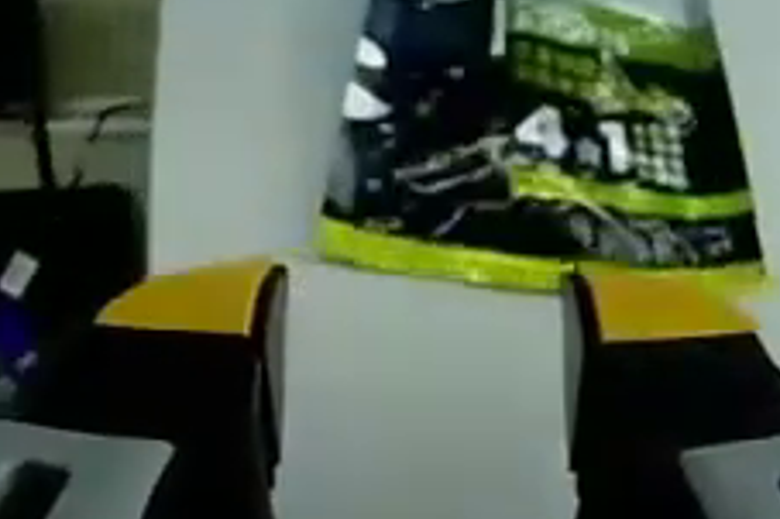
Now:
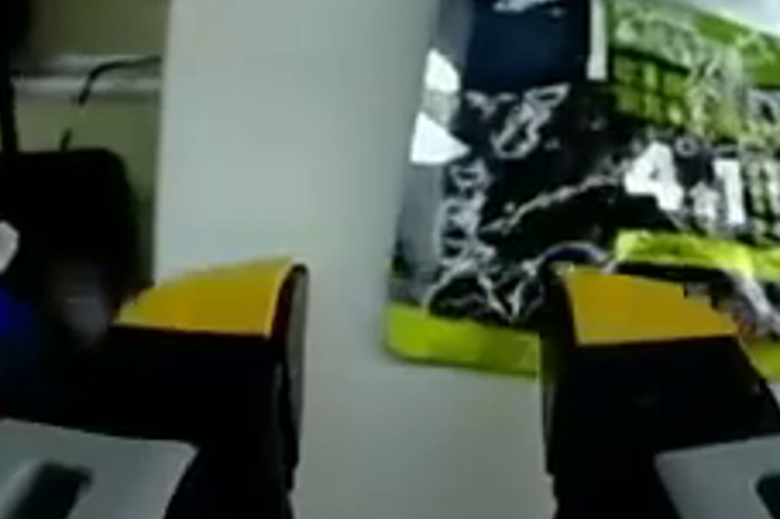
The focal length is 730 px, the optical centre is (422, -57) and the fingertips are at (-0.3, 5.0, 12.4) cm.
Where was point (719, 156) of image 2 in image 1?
[605, 118]
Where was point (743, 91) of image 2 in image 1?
[629, 67]
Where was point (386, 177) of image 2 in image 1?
[331, 169]
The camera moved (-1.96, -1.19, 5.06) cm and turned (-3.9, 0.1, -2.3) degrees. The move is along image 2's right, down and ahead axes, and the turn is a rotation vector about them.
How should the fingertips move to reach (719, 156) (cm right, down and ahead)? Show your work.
Match in image 1: (605, 118)
Lens distortion: too large to triangulate
Estimated depth: about 15.7 cm
Right of the camera: about 7.0 cm
Down from the camera: about 5.0 cm
Offset = (right, down, depth) - fingertips = (7.0, 5.0, 15.7) - (-0.3, 5.0, 12.4) = (7.3, 0.0, 3.3) cm
Between the fingers? no
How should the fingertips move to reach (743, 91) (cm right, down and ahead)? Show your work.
Match in image 1: (629, 67)
Lens distortion: too large to triangulate
Estimated depth: about 17.2 cm
Right of the camera: about 8.3 cm
Down from the camera: about 3.8 cm
Offset = (right, down, depth) - fingertips = (8.3, 3.8, 17.2) - (-0.3, 5.0, 12.4) = (8.6, -1.2, 4.8) cm
Between the fingers? no
